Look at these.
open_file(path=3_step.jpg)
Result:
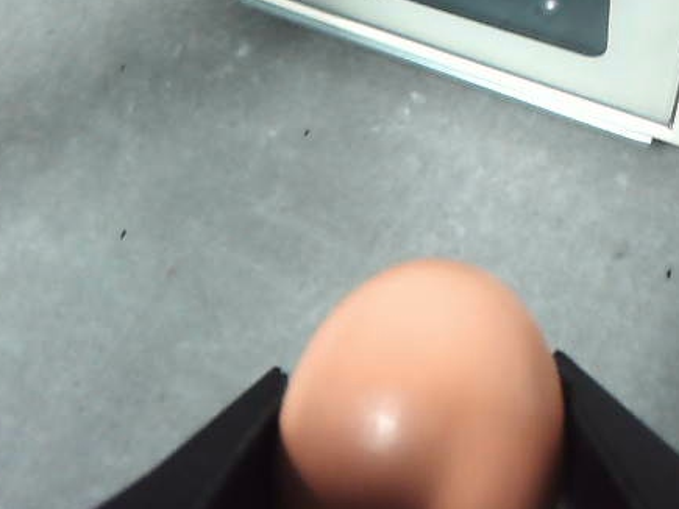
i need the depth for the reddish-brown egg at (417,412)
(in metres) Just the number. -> 0.091
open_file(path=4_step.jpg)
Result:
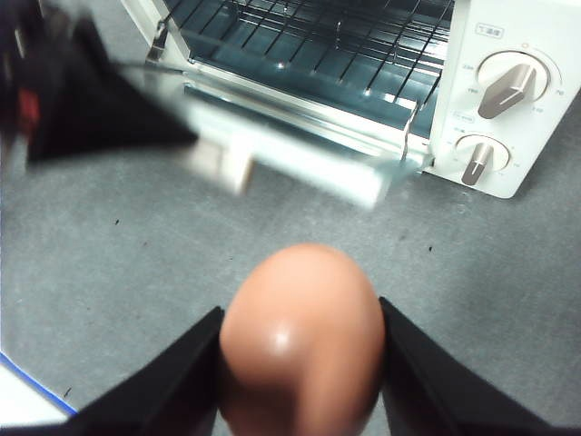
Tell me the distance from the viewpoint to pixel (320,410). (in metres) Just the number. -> 0.087
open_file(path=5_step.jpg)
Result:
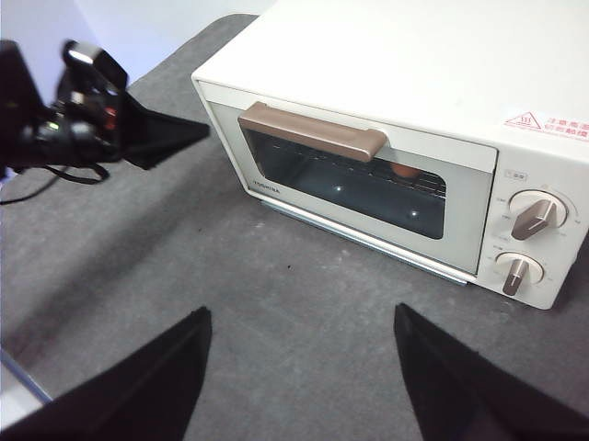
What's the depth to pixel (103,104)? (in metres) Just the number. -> 0.383
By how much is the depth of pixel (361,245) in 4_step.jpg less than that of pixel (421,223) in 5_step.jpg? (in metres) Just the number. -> 0.101
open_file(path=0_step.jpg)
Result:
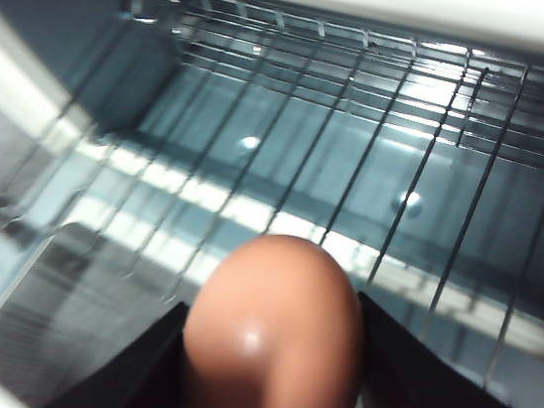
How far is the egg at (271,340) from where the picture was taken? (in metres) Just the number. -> 0.091
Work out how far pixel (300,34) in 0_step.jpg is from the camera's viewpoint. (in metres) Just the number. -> 0.289
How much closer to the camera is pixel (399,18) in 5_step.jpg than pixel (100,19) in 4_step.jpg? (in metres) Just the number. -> 0.161
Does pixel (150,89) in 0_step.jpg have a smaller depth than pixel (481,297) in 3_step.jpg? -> No.
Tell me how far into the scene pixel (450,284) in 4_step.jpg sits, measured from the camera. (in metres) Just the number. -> 0.332
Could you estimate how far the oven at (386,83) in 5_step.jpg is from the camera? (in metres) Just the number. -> 0.330
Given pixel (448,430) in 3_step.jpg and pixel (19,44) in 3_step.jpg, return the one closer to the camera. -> pixel (448,430) in 3_step.jpg
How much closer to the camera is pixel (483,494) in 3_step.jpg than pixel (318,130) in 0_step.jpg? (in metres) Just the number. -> 0.180
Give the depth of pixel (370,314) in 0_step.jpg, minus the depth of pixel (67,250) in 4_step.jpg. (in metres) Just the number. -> -0.300
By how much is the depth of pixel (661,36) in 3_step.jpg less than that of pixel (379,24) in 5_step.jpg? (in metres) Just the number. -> 0.129
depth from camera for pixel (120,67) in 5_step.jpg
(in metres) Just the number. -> 0.392
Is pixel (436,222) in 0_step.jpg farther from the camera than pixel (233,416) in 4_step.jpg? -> Yes.
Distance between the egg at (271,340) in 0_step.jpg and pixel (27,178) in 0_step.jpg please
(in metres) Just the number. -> 0.302
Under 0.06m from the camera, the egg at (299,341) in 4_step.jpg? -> No.
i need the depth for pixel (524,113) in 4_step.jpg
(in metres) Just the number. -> 0.239
